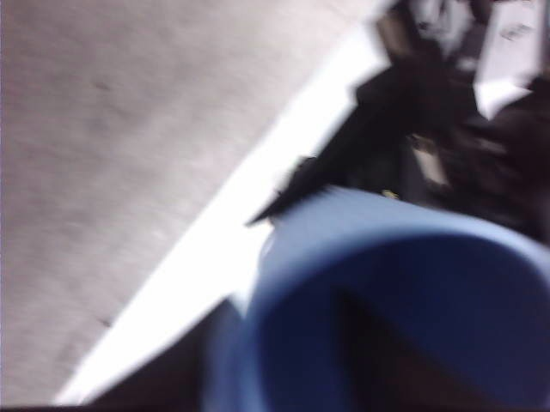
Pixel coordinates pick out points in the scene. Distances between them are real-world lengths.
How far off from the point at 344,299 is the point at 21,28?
0.245 meters

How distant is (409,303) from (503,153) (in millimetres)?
86

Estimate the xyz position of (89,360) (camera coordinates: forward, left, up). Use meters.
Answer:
(0.253, 0.127, -0.101)

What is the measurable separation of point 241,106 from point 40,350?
0.254 metres

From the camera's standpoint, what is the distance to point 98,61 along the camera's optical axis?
0.265 metres

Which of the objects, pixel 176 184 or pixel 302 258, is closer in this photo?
pixel 302 258

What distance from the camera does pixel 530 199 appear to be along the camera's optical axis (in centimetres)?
18.2

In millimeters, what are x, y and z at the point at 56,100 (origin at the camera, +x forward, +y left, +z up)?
(243, 142, 65)

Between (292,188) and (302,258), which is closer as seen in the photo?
(302,258)

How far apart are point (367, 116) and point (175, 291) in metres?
0.200

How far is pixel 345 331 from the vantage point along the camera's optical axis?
9.9cm

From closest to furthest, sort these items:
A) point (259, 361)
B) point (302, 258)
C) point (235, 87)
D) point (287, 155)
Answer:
point (259, 361) → point (302, 258) → point (235, 87) → point (287, 155)

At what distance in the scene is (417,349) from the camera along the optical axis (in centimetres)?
8.7

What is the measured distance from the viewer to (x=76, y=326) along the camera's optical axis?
24.7 centimetres

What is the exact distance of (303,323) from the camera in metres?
0.181

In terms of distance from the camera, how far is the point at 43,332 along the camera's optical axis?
0.232 m

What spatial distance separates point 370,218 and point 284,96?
30.9 cm

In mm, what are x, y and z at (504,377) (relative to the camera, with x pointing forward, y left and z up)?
(156, -87, -69)

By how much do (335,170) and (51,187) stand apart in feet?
0.564

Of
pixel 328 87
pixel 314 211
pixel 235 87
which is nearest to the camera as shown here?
pixel 314 211

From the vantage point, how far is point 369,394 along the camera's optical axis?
82 mm

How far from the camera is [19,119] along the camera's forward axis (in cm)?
22.6

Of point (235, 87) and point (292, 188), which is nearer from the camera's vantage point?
point (292, 188)
